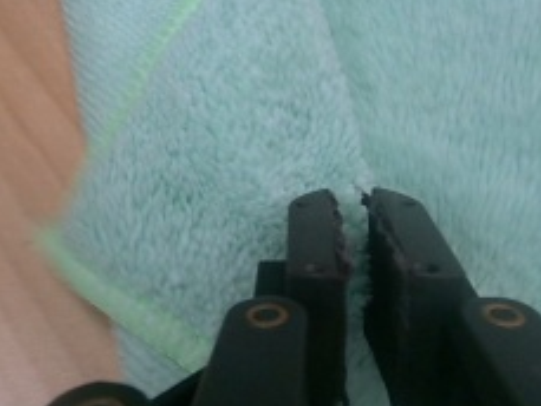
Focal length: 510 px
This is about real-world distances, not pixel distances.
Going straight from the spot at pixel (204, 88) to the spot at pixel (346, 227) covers 0.050m.
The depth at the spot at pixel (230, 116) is 0.117m.
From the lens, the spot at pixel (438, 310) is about 0.073m away.
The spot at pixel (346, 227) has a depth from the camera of 0.100m.
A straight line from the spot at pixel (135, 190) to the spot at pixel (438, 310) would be 0.067m long.
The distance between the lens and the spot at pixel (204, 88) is 0.123m.
